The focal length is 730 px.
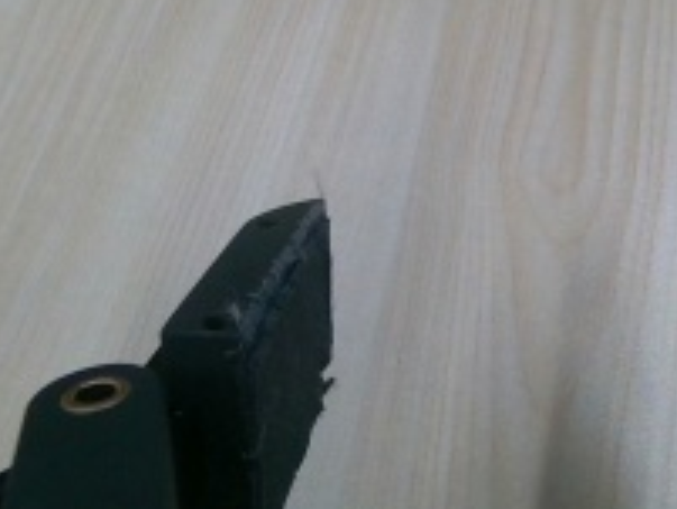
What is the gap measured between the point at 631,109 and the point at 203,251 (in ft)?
0.351

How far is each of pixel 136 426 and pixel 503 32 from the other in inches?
6.07

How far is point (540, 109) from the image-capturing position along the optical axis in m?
0.174

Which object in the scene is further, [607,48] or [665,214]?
[607,48]

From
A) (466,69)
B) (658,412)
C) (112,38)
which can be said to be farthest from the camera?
(112,38)

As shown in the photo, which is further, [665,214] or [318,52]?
[318,52]

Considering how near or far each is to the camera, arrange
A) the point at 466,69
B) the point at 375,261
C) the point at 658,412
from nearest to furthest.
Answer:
the point at 658,412 < the point at 375,261 < the point at 466,69

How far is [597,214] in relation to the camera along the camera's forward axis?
15.8 centimetres

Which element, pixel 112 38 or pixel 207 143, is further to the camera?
pixel 112 38

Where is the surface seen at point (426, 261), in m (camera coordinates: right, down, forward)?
(0.020, 0.001, 0.161)

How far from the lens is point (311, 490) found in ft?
0.472

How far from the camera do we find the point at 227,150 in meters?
0.186

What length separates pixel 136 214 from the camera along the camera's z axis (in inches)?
7.15

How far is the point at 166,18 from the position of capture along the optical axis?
0.211 metres

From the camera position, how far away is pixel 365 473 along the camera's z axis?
14.3 centimetres

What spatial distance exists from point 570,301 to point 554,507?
0.136 feet

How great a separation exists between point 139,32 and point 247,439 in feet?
0.539

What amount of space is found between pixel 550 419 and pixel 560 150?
0.065 meters

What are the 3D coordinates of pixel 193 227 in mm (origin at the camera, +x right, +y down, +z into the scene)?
(-32, -7, 177)

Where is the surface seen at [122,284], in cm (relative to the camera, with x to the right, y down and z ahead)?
(-4.6, 0.6, 17.3)

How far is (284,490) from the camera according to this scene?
0.272 feet

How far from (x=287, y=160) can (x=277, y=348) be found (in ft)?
0.350

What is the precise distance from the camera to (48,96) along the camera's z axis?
0.671 ft
